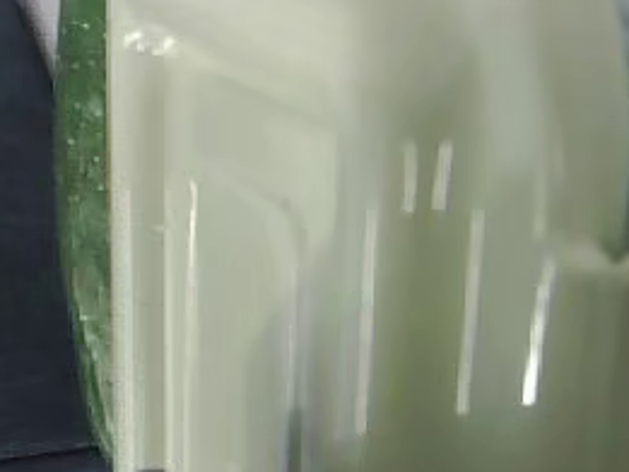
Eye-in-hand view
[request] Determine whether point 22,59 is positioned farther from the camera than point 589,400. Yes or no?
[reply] yes
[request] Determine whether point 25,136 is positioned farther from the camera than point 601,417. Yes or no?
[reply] yes
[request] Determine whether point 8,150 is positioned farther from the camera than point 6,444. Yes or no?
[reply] yes
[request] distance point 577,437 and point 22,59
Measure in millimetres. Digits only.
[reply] 376
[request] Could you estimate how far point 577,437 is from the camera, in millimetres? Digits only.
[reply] 100
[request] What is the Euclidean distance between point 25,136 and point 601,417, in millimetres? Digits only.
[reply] 340
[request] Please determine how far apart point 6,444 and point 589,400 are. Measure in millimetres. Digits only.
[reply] 277
